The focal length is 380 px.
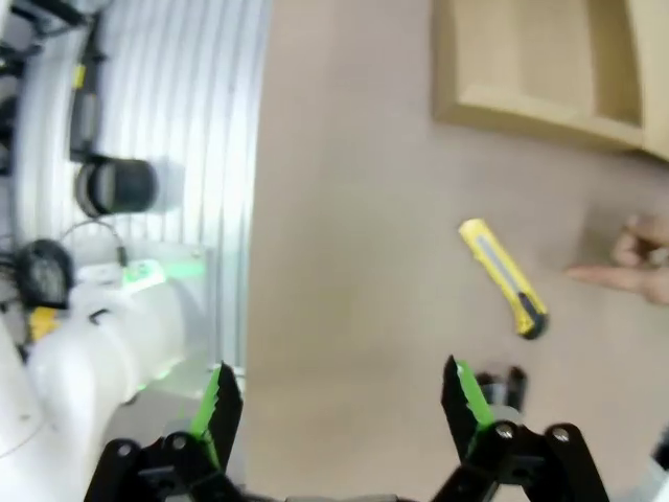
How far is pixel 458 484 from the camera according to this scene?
0.257 ft

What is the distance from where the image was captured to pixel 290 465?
1.336 ft

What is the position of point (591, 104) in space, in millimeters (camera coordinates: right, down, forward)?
(276, -168, 318)

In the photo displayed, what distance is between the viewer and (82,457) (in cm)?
28.0

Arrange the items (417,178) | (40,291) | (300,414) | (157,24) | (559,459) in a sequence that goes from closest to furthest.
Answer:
(559,459), (417,178), (300,414), (157,24), (40,291)

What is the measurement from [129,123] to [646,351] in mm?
781

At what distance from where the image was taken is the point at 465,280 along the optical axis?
0.358 metres

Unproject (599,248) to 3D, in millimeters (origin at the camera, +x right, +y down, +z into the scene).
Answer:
(287, -13, 342)

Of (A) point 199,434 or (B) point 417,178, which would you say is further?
(B) point 417,178

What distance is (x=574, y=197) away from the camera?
0.336m

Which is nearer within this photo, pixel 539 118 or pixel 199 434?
pixel 199 434

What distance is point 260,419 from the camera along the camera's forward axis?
1.307ft

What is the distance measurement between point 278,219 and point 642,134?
0.350 m

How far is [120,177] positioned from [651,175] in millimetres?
646

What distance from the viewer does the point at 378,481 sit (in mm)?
403

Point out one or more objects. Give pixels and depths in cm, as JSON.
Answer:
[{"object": "box", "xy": [544, 73], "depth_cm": 31.7}, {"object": "knife", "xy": [502, 276], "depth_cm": 35.1}]

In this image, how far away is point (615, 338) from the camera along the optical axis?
0.355 metres

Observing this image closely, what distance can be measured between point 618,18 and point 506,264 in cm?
29.1
